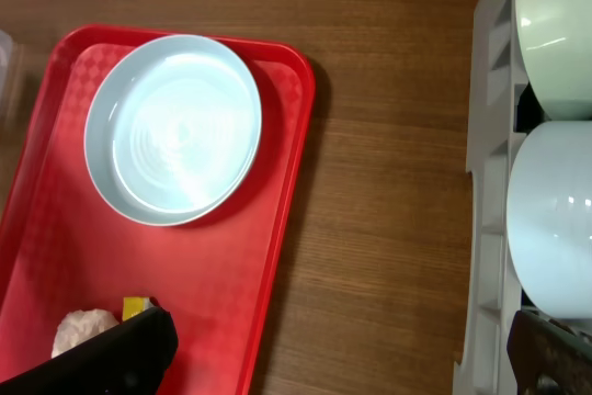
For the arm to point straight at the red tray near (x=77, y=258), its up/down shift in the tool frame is 13cm down.
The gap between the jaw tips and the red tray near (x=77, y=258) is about 37cm.
